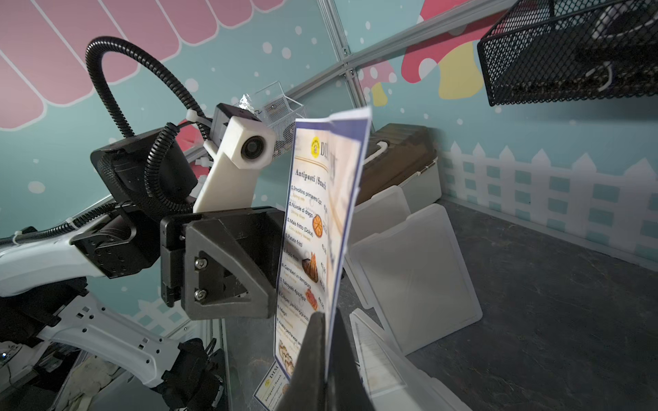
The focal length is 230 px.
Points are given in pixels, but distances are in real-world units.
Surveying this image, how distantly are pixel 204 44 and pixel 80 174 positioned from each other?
425mm

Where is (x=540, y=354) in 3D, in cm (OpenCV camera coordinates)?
(32.7, 21.8, 34.6)

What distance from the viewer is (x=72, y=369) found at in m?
0.805

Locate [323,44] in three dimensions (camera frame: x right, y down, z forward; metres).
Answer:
(0.000, -0.459, 0.730)

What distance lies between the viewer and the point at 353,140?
7.2 cm

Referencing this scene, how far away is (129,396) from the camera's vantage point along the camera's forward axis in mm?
614

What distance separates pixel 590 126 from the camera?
1.221ft

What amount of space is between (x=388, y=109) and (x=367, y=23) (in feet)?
0.754

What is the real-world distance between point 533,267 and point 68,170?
3.366 ft

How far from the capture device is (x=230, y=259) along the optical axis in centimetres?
13.9

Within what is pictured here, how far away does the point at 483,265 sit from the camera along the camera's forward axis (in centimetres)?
48.6

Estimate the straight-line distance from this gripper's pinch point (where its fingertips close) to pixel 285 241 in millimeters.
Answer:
60

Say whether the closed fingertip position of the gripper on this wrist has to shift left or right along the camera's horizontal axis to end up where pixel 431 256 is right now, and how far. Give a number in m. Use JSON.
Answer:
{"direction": "right", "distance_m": 0.179}

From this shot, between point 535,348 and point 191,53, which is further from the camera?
point 191,53

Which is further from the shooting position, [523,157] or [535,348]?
[523,157]

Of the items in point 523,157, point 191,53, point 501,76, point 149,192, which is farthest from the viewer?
point 191,53

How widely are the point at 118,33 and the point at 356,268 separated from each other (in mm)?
712

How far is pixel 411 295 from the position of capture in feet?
1.292

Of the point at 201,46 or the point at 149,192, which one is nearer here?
the point at 149,192

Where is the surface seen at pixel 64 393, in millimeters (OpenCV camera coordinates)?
(-802, 563, 712)

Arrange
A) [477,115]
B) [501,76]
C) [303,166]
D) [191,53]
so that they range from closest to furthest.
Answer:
[303,166], [501,76], [477,115], [191,53]

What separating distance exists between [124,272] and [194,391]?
0.334 meters

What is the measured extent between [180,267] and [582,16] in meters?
0.387

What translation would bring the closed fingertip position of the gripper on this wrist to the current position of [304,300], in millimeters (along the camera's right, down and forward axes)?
(-11, -1, 26)

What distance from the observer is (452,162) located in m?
0.642

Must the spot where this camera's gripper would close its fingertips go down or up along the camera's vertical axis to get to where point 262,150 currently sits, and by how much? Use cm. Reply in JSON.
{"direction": "up", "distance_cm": 8.5}

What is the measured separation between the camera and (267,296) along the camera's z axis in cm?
12.7
